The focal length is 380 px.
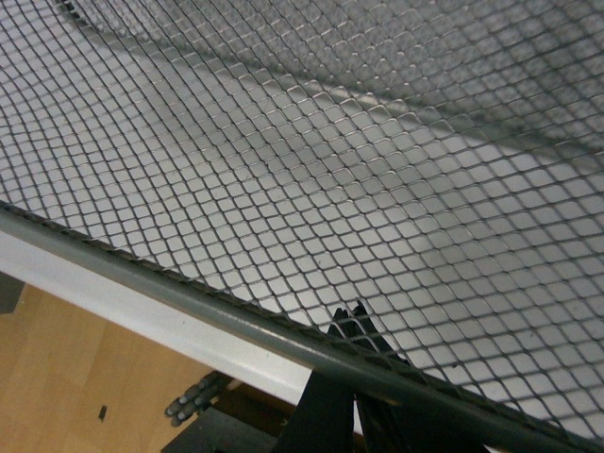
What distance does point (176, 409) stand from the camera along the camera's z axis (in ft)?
2.655

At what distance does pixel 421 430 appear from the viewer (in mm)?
60

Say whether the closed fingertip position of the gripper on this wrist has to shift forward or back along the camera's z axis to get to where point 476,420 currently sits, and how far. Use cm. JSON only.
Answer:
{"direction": "back", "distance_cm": 3.5}

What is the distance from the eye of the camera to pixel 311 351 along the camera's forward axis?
0.245ft

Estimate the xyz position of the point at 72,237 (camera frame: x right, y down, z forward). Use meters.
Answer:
(-0.048, 0.001, 0.078)

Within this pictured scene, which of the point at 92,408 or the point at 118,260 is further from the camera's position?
the point at 92,408

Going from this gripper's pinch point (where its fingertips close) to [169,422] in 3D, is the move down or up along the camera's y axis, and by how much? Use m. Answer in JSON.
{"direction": "down", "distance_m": 0.460}

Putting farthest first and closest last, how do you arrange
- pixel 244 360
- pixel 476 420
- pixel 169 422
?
pixel 169 422, pixel 244 360, pixel 476 420

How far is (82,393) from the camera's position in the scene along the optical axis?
3.324 ft

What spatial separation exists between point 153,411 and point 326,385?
3.472ft

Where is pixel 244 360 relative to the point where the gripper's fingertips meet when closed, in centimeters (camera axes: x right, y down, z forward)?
(-3.4, 3.8, 7.3)

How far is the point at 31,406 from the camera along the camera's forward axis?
3.466ft

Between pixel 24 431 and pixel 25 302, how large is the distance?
363 millimetres

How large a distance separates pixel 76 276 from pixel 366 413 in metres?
0.179

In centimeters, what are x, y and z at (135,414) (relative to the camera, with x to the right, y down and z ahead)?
(-43.3, 47.6, 96.6)

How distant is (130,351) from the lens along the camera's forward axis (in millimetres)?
982

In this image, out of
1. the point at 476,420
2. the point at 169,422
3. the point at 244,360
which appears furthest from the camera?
the point at 169,422

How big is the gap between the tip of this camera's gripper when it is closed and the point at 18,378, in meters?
1.338

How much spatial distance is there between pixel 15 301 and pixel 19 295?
2.0 centimetres

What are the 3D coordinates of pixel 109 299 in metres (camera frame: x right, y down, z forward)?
(-0.099, 0.035, 0.193)

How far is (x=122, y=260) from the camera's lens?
0.075 meters

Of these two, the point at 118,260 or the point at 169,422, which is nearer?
the point at 118,260

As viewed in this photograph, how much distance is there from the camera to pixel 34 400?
3.459 feet

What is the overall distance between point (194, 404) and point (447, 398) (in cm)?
86.8

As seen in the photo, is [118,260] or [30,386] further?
[30,386]

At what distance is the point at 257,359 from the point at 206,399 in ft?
2.501

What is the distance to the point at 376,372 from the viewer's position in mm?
72
